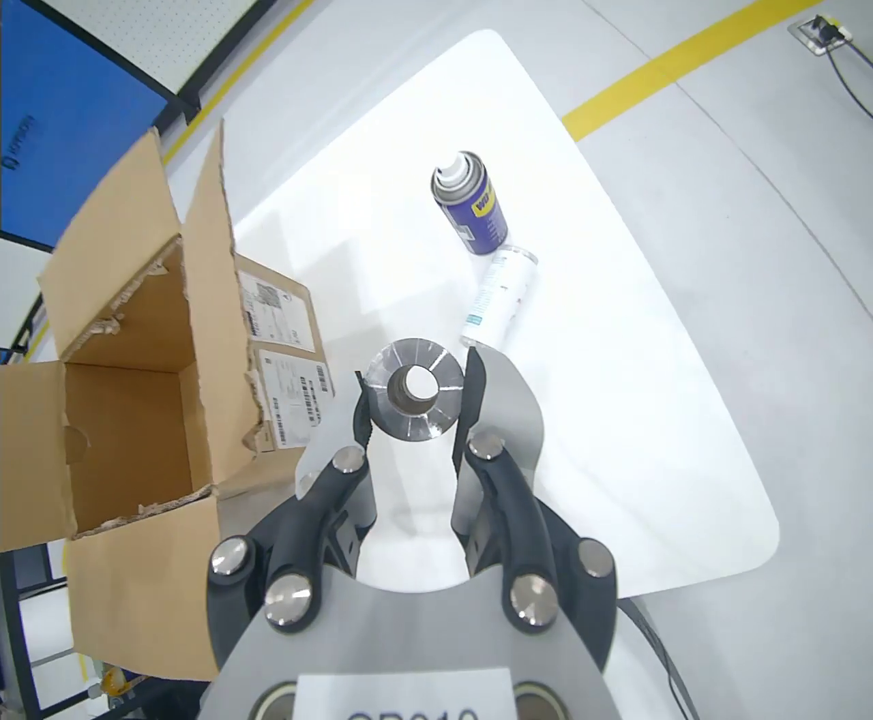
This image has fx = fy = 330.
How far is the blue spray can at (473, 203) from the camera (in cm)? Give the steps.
Actual size ≈ 4.4 cm
Edges: (448, 220), (495, 190)
Size in pixels = √((495 − 448)² + (220 − 190)²) = 56 px
Depth = focal length × actual size / size in pixels = 330 × 4.4 / 56 = 25.9 cm
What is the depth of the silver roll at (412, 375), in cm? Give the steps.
Actual size ≈ 3.7 cm
Edges: (405, 339), (427, 440)
Size in pixels = √((427 − 405)² + (440 − 339)²) = 103 px
Depth = focal length × actual size / size in pixels = 330 × 3.7 / 103 = 11.9 cm
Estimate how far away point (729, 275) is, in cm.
70.6
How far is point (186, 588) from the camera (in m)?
0.231
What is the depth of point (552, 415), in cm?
29.0
